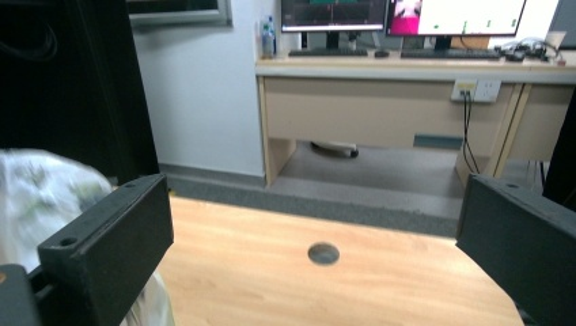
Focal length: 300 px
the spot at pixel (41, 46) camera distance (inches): 51.1
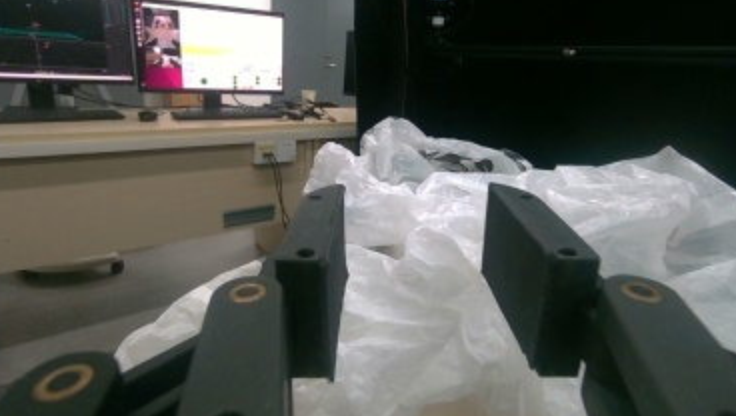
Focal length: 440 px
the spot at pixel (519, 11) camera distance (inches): 53.6
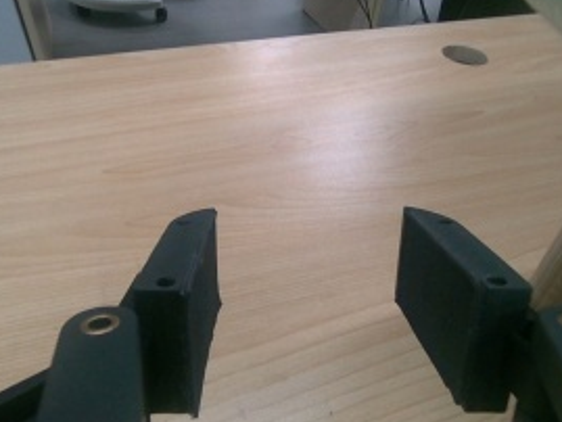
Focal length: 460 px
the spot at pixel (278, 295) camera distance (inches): 9.9
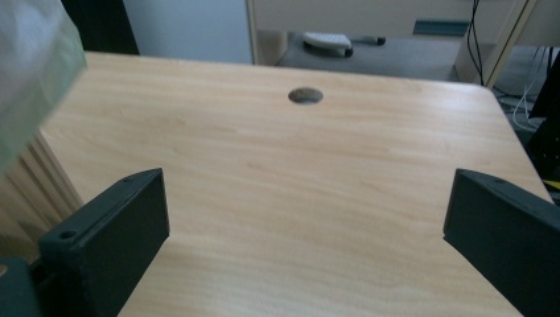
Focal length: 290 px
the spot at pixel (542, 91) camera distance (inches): 40.2
